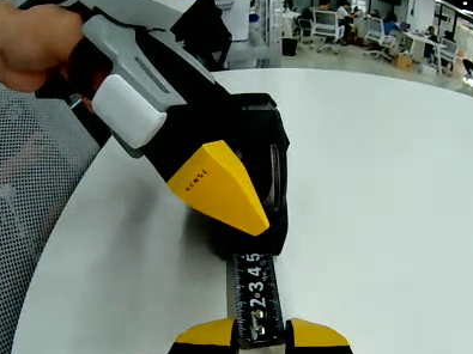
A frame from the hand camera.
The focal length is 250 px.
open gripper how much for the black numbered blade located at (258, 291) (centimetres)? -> ~2.3 cm
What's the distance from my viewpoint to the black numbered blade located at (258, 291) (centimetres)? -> ~12.3 cm
